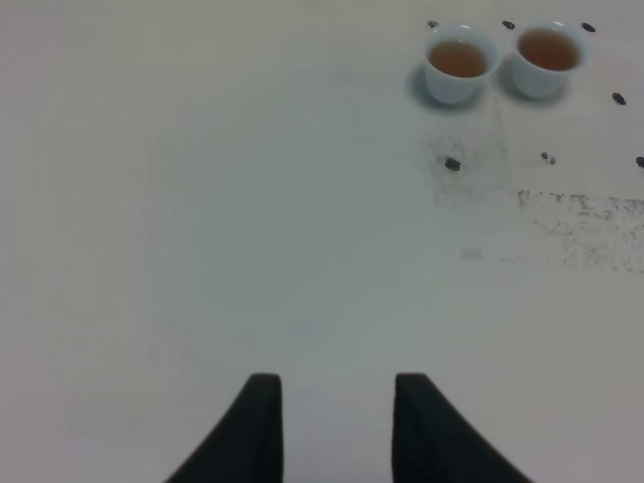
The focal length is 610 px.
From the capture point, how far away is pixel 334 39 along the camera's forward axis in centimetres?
50.1

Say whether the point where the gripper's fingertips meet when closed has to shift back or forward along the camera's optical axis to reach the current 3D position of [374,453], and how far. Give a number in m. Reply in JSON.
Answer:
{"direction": "forward", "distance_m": 0.213}

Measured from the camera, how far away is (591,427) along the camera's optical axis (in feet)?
1.161

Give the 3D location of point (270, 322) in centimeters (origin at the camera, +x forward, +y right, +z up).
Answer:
(37.1, -3.5, -4.7)

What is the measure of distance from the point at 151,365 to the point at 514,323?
8.71 inches

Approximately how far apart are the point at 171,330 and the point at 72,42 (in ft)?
0.841

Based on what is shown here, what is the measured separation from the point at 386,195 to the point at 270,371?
14.9cm

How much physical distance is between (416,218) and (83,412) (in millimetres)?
237

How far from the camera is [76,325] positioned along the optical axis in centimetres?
36.0

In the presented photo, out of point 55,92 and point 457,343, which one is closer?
point 457,343

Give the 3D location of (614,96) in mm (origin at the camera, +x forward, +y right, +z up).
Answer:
(495, 230, 120)

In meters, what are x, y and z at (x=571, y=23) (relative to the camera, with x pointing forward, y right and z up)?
(0.539, 0.213, 0.194)

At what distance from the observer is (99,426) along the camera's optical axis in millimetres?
333

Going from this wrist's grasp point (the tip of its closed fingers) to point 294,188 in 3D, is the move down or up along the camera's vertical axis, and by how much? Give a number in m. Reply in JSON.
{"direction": "up", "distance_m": 0.069}

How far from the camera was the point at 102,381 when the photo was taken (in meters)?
0.345

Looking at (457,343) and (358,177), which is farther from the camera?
(358,177)

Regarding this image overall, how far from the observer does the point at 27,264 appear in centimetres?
37.7

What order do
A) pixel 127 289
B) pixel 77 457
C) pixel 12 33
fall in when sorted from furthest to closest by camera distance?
pixel 12 33 → pixel 127 289 → pixel 77 457

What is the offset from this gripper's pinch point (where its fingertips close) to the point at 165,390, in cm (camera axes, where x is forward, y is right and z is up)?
(22.1, -9.5, -5.2)

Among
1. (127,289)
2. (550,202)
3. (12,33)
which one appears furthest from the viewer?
(12,33)

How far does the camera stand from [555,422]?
35.4 centimetres

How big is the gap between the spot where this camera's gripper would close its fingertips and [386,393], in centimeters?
23.9

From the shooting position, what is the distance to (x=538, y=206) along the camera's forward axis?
43.2 centimetres

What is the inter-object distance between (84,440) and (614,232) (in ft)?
1.181

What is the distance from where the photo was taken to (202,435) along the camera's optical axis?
0.334 m

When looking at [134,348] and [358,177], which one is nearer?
[134,348]

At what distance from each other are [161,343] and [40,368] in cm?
6.6
